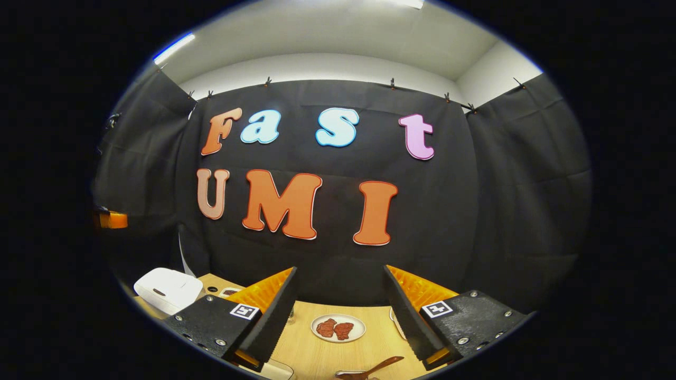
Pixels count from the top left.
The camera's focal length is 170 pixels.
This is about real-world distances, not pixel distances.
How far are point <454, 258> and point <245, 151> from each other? 1.209 m.
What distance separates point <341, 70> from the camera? 0.830 m.
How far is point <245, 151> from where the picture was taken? 0.702 m.
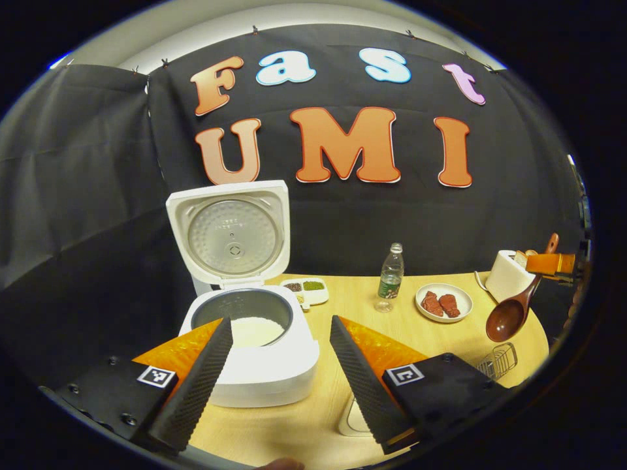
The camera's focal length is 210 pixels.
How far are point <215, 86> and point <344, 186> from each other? 0.765 m.
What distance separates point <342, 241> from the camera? 0.768 m.
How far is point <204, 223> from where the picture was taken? 0.377 m.
